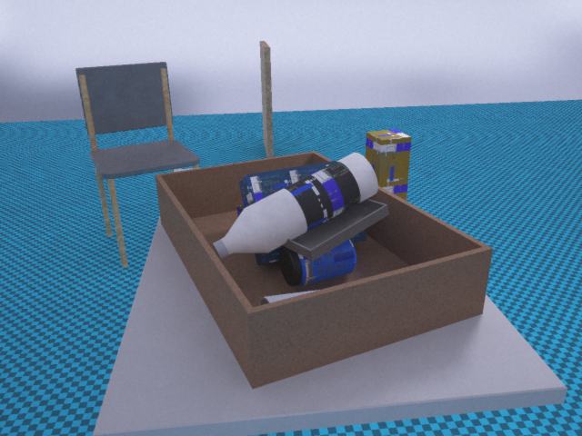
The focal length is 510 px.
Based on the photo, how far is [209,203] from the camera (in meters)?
1.201

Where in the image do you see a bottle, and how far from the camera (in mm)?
(300,207), 867 mm

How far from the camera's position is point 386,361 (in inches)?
28.54

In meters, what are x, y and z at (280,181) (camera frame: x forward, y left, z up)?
(0.965, 0.020, 0.070)

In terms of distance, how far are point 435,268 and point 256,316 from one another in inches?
10.97

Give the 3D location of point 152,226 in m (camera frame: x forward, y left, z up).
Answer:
(2.763, 0.753, -0.047)

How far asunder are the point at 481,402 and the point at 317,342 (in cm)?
22.6

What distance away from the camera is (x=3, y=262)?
7.928ft

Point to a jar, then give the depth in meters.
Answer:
[318,269], 0.882 meters

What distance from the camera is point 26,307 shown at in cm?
205.7

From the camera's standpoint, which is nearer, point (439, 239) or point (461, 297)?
point (461, 297)

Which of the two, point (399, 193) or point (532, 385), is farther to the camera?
point (399, 193)

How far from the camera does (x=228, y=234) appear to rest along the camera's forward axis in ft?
2.833

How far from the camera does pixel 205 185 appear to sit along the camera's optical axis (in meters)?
1.181

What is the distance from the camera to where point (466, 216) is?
2821 mm

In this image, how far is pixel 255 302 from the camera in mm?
867

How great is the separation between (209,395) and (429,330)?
0.348 meters

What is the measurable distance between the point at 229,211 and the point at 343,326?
59.2cm

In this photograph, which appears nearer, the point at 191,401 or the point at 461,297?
the point at 191,401
